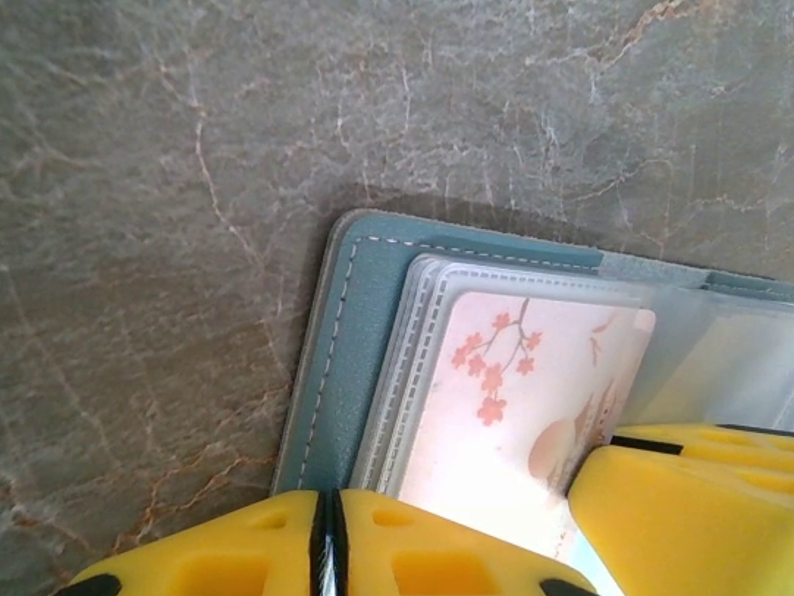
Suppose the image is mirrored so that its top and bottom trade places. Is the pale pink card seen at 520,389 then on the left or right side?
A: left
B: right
B
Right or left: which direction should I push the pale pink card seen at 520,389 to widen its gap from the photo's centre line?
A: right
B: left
A
